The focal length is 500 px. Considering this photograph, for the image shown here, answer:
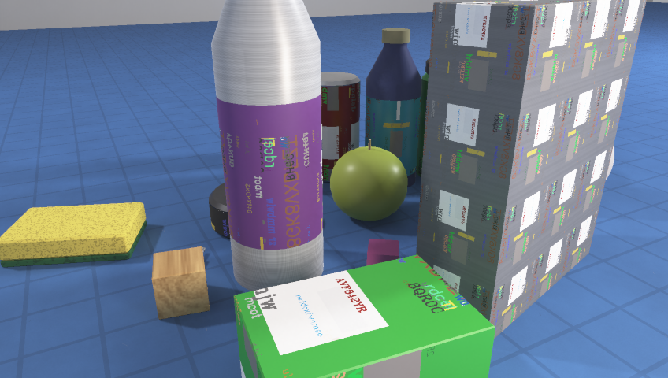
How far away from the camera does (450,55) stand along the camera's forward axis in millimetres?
290

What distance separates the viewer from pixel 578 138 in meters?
0.342

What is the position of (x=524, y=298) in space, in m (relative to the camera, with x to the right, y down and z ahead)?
(0.137, 0.078, 0.357)

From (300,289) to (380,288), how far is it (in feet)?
0.150

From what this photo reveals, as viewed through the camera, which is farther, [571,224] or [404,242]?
[404,242]

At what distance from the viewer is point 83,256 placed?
43.1cm

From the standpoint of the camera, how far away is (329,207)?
21.00 inches

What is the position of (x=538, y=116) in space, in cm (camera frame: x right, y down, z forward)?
(11.8, -4.2, 28.7)

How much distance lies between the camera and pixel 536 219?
12.97 inches

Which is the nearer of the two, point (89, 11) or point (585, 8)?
point (585, 8)

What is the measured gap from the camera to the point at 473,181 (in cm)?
30.3

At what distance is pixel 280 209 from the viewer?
360mm

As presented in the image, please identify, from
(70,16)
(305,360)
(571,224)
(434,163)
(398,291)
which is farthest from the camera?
(70,16)

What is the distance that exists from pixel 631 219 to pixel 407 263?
32.4 cm

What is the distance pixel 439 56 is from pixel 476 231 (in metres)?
0.110

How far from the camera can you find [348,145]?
57.8cm

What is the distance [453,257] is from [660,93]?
0.961 m
